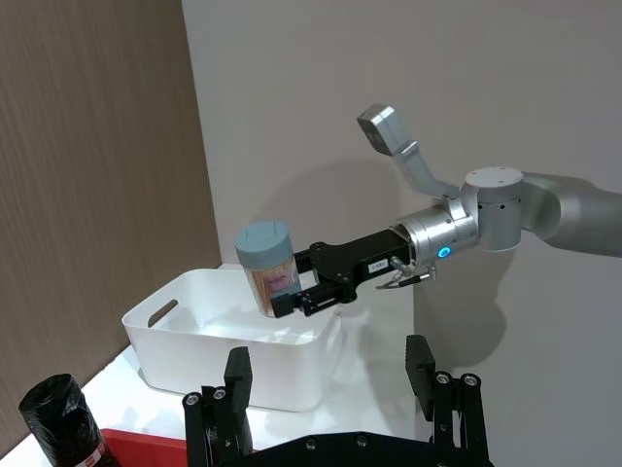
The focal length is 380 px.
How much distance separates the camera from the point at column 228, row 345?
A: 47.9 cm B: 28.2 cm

A: 47.9 cm

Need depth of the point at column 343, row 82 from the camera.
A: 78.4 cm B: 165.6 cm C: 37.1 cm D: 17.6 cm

A: 78.4 cm

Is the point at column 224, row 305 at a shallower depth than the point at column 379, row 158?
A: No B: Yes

B: Yes

